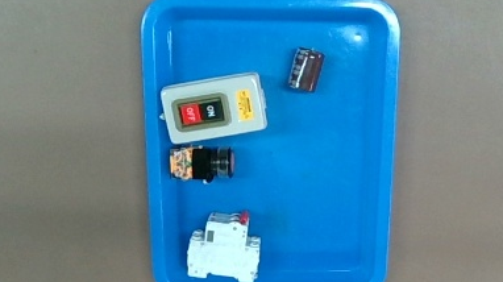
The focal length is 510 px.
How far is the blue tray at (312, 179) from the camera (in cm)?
54.1
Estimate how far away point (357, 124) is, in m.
0.57
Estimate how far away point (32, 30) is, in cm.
53.6
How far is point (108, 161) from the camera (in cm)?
57.1
